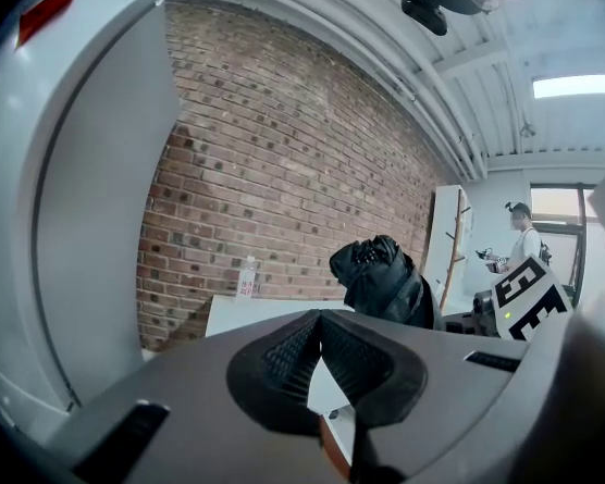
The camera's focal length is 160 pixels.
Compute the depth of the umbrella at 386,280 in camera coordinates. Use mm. 142 mm
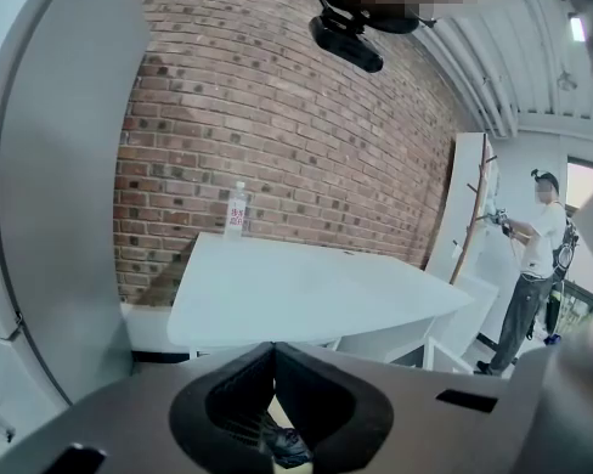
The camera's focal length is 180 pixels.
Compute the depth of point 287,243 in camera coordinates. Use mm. 850 mm
